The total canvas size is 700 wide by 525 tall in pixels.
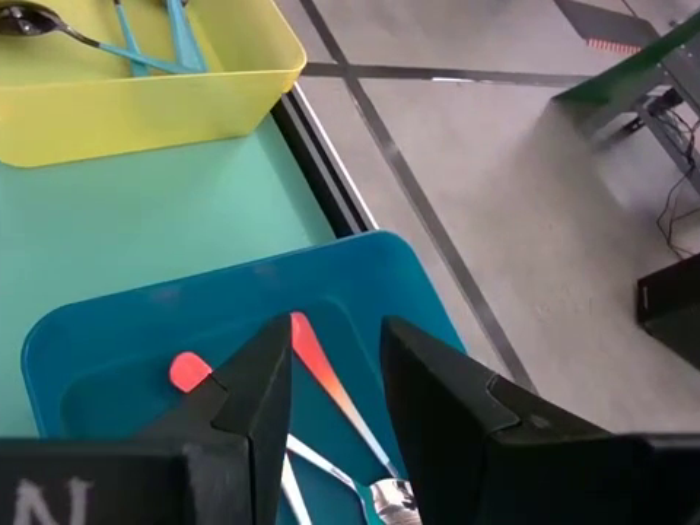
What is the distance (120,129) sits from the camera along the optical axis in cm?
24.5

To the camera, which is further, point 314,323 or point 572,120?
point 572,120

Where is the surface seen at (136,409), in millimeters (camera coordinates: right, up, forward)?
(-100, -69, 212)

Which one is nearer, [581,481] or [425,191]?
[581,481]

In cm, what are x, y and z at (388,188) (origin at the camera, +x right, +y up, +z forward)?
(12.9, 25.6, 166.4)

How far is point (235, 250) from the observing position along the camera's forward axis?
281mm

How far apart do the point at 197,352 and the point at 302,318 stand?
6.4cm

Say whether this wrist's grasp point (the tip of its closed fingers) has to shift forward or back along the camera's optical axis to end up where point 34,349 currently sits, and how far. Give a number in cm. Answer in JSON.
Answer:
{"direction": "forward", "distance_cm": 4.0}

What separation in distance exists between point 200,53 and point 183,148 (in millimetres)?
90

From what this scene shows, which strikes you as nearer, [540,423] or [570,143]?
[540,423]

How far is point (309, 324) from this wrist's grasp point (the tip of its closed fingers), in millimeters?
173

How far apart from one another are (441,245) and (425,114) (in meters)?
0.64

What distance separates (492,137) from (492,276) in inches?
29.35

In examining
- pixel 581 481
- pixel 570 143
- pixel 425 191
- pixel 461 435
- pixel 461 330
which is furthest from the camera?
pixel 570 143

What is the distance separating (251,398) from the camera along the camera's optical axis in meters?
0.07

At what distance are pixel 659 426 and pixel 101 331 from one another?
6.864 ft

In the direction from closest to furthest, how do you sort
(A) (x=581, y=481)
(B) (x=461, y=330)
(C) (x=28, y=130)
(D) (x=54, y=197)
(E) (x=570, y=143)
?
(A) (x=581, y=481) → (C) (x=28, y=130) → (D) (x=54, y=197) → (B) (x=461, y=330) → (E) (x=570, y=143)

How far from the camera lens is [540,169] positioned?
222.7 cm

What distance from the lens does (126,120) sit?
0.24 m

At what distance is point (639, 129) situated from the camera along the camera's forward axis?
3.00 m

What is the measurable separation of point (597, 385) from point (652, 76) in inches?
61.21

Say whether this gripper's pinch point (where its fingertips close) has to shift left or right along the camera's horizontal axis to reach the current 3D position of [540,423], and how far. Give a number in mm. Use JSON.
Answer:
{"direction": "right", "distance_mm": 26}

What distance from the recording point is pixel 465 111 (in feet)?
7.08

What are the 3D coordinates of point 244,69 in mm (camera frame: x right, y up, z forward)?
(-75, 136, 325)

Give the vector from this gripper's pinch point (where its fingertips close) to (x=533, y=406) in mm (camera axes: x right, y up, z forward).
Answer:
(27, -3, -40)

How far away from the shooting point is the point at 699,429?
6.255 ft

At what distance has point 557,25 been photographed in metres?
3.15
